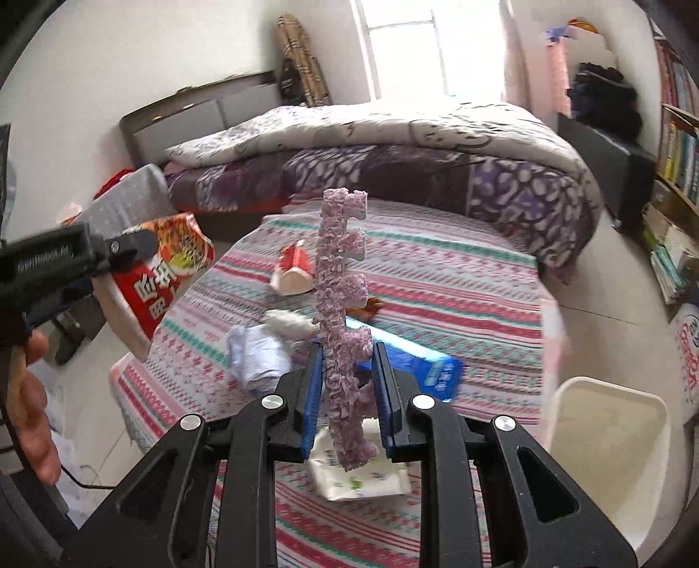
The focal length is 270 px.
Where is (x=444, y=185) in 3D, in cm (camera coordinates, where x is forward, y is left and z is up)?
(53.1, -20.7, 21.7)

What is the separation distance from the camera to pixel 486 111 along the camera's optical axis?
94.8 cm

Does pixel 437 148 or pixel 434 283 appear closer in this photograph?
pixel 434 283

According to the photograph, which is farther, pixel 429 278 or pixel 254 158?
pixel 254 158

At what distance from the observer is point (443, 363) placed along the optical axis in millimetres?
243

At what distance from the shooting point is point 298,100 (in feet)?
6.734

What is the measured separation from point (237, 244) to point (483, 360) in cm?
53.0

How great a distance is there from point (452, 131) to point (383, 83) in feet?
7.399

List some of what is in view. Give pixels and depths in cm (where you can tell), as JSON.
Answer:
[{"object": "white bin", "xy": [607, 441]}, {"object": "fuzzy lilac notched strip", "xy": [331, 272], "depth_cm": 14.5}, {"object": "blue packet", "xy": [424, 369], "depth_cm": 23.8}, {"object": "smaller red cup", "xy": [293, 271], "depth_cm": 39.0}]

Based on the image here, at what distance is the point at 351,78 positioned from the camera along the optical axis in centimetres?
212.4

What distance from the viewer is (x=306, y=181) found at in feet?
2.293

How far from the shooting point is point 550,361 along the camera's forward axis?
0.798 feet

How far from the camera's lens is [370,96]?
2209 mm

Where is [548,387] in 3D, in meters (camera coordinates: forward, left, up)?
(0.221, -0.219, -0.112)

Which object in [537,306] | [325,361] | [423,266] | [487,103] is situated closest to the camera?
[325,361]

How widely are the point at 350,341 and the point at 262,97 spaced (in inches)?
97.86

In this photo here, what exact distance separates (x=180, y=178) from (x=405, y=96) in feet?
7.124

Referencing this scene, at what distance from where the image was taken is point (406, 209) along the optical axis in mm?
542
